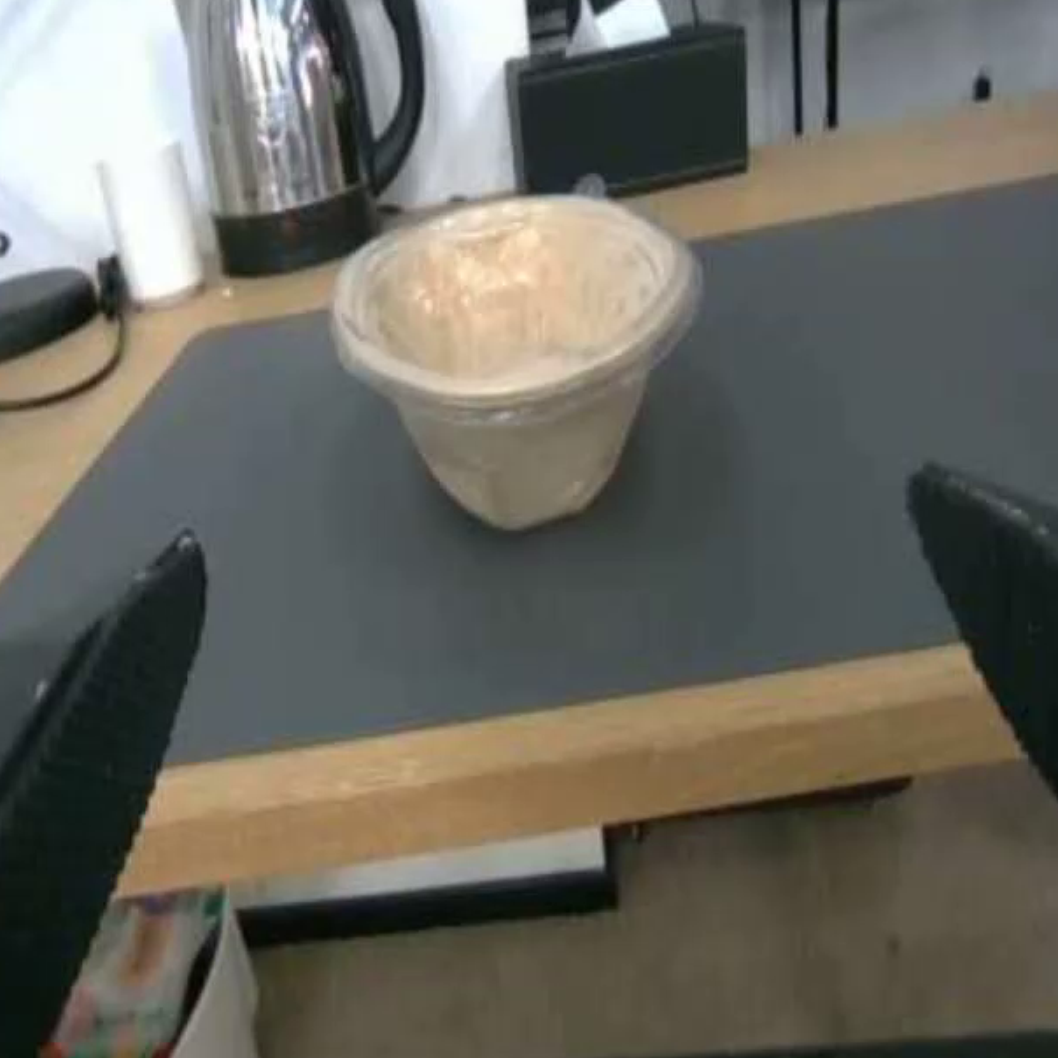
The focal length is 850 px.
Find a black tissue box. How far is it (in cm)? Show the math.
Location: (648, 118)
Edges: (512, 136), (744, 94)
Size in pixels = sqrt((744 - 512)^2 + (136 - 94)^2) = 236 px
Physical size: about 20.0 cm
Depth = focal length * physical size / size in pixels = 850 * 20.0 / 236 = 72.0 cm
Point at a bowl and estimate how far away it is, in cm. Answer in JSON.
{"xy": [514, 323], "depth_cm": 41.0}
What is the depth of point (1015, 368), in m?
0.358
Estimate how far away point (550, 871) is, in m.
1.155
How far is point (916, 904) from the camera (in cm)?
108.6
